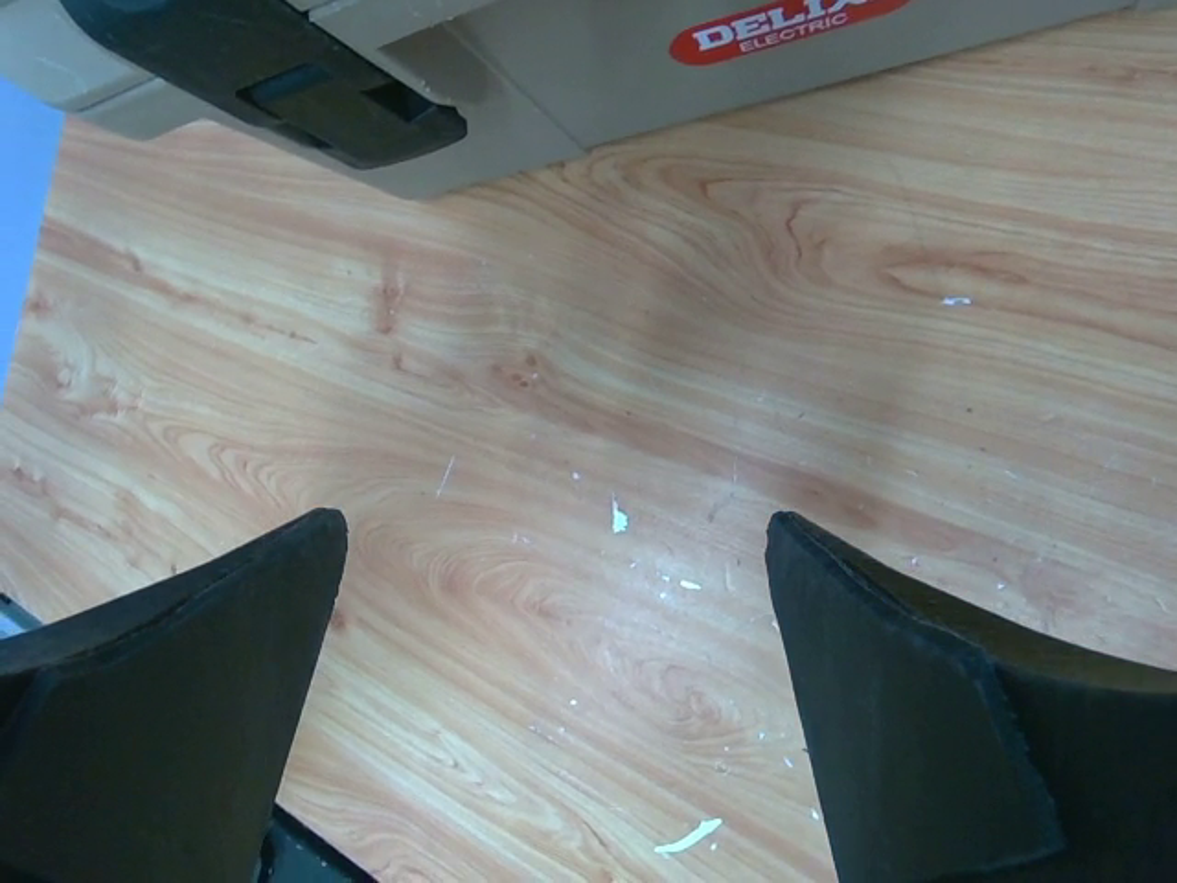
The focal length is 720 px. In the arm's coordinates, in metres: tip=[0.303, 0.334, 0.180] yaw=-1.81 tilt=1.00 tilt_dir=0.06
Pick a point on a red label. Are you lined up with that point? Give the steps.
Red label: at (729, 35)
Where the gripper would land if it went straight down: (729, 509)
Gap right in the image: about 0.019 m
Gap up in the image: about 0.159 m
Image right, in the arm's axes = (cos(yaw), sin(yaw)) = (cos(-1.81), sin(-1.81)) = (-0.237, -0.972)
Image up, in the arm's axes = (-sin(yaw), cos(yaw)) = (0.972, -0.237)
Move = gap right * image right + gap up * image up = 0.019 * (-0.237, -0.972) + 0.159 * (0.972, -0.237) = (0.150, -0.056) m
Goal = tip + move = (0.303, 0.334) + (0.150, -0.056) = (0.453, 0.278) m
Distance to move = sqrt(0.150^2 + (-0.056)^2) = 0.160 m
Lined up (within 0.02 m)? 0.160 >= 0.02, so no
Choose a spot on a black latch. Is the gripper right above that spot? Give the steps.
Black latch: at (251, 56)
Where the gripper would land if it went straight down: (729, 509)
Gap right in the image: about -0.082 m
Gap up in the image: about 0.119 m
Image right, in the arm's axes = (cos(yaw), sin(yaw)) = (cos(-1.81), sin(-1.81)) = (-0.237, -0.972)
Image up, in the arm's axes = (-sin(yaw), cos(yaw)) = (0.972, -0.237)
Move = gap right * image right + gap up * image up = -0.082 * (-0.237, -0.972) + 0.119 * (0.972, -0.237) = (0.135, 0.052) m
Goal = tip + move = (0.303, 0.334) + (0.135, 0.052) = (0.438, 0.386) m
Distance to move = sqrt(0.135^2 + 0.052^2) = 0.145 m
Lined up (within 0.02 m)? 0.145 >= 0.02, so no
